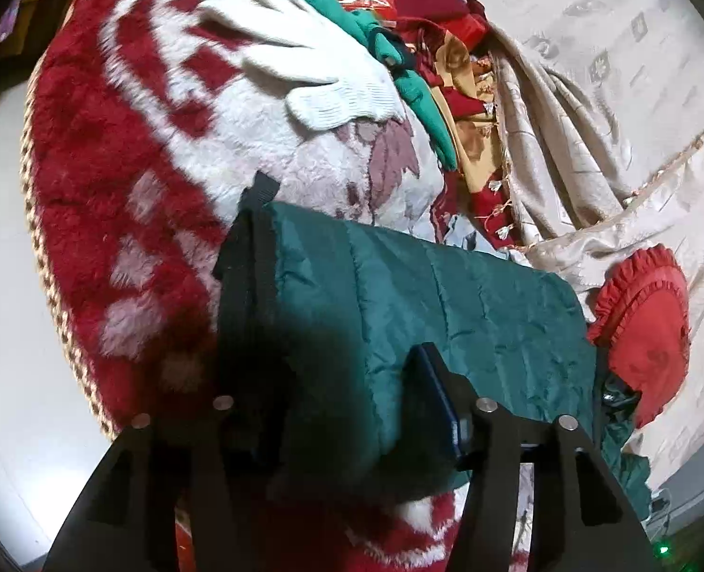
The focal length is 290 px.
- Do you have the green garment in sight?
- Yes
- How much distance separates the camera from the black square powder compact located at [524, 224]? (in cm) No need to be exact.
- The camera can't see the black square powder compact from here.
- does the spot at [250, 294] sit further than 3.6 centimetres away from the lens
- Yes
